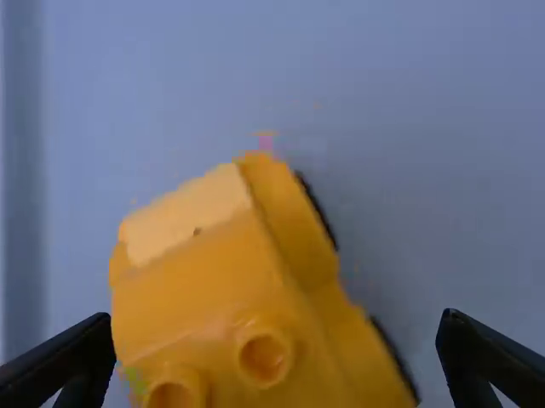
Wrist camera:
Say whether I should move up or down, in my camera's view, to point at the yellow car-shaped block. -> It's up.
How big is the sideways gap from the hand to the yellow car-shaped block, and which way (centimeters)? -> Probably 0.8 centimeters left.
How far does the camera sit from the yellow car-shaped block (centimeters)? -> The camera is 6.5 centimeters from the yellow car-shaped block.
